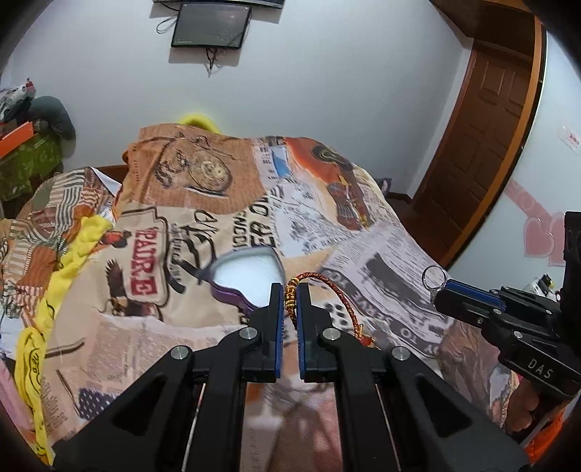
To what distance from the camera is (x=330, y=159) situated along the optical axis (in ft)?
2.341

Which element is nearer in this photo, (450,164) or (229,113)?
(229,113)

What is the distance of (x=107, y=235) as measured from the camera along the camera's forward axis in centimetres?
26.4

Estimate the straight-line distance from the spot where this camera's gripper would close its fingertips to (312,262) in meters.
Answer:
0.209

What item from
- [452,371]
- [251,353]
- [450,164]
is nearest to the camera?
[251,353]

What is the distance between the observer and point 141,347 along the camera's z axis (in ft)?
0.578

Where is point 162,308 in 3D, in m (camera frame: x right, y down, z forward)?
(-0.161, 0.094, 0.235)

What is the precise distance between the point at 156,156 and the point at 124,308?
0.378 meters

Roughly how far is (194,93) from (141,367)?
1.339 m

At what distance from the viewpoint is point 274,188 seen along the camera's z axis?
1.555 ft

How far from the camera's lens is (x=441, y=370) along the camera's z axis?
16.8 cm

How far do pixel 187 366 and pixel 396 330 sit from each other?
0.812 ft

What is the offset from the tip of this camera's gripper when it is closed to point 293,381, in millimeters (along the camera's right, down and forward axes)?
(3, 101, 43)

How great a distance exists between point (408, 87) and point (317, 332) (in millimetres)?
1942

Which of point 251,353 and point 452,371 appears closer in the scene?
point 251,353

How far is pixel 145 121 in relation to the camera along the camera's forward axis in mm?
1003

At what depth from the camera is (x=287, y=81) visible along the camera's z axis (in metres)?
1.129

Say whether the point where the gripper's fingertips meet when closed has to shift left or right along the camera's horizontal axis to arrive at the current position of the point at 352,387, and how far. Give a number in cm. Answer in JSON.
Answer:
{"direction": "right", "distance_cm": 1.8}

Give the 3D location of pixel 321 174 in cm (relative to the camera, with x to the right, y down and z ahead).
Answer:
(9.4, -18.4, 67.1)

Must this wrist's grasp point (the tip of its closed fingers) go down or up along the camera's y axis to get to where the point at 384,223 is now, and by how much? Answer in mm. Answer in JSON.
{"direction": "up", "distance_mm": 60}

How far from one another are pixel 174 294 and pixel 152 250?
0.075 metres

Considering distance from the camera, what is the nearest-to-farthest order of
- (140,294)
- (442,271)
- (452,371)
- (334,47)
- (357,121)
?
1. (452,371)
2. (140,294)
3. (442,271)
4. (334,47)
5. (357,121)

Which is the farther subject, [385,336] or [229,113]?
[229,113]

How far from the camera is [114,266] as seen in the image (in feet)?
0.755

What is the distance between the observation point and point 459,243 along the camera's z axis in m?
1.030

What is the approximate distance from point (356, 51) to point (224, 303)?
159.5 cm

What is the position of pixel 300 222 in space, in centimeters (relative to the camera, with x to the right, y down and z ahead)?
(1.7, -2.2, 41.5)
